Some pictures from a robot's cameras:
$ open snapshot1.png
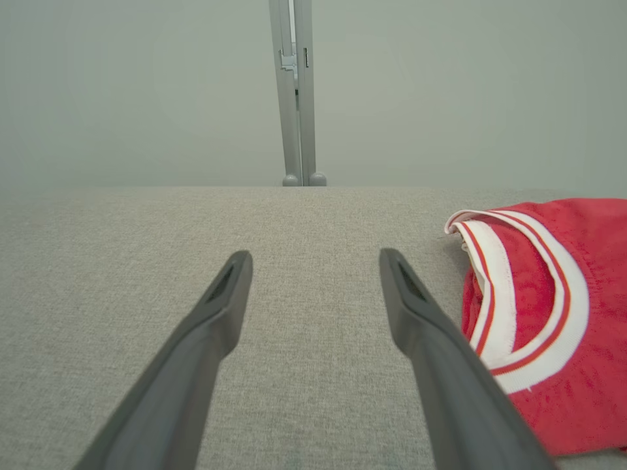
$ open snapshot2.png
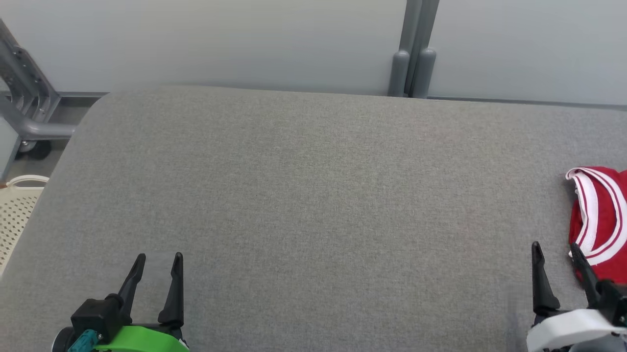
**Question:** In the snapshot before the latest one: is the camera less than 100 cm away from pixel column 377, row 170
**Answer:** Yes

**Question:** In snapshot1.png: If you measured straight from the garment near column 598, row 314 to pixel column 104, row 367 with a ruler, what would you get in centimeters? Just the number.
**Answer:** 30.2

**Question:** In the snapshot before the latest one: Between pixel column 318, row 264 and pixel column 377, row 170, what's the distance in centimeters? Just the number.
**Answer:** 48.6

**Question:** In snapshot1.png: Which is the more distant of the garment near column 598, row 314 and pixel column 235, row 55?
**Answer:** pixel column 235, row 55

